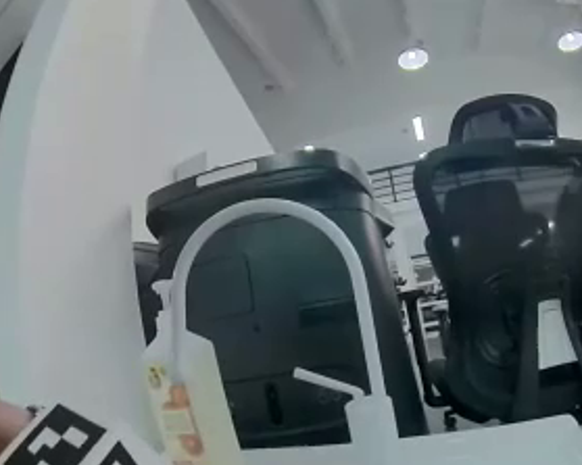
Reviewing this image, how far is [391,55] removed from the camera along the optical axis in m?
5.076

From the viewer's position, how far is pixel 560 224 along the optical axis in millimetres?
554

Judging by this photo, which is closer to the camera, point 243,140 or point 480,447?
point 480,447

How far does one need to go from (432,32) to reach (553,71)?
89.11 inches

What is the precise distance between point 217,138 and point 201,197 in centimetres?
212.2

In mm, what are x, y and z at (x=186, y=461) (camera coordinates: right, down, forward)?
(-169, 296, 382)

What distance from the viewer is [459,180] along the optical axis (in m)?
0.623

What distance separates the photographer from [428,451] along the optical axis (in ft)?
0.998

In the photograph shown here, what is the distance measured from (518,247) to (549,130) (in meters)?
0.277

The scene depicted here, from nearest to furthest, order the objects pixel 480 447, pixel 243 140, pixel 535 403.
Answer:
pixel 480 447 < pixel 535 403 < pixel 243 140

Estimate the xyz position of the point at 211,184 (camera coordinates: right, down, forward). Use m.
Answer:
(-0.152, -0.093, 0.658)

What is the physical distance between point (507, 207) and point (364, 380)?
0.491 m

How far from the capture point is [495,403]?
0.506m

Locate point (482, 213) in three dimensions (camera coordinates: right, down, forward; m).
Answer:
(0.403, -0.061, 0.610)

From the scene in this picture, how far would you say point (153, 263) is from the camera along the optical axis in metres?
1.070

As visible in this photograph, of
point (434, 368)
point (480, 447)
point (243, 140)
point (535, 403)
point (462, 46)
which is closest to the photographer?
point (480, 447)

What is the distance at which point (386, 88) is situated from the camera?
5.373 metres

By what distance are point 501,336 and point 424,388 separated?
32.4cm

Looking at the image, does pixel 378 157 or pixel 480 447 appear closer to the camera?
pixel 480 447

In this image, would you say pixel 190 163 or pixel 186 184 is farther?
pixel 190 163

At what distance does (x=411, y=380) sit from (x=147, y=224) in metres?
0.677

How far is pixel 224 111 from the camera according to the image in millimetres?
2825

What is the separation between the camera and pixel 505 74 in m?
4.642
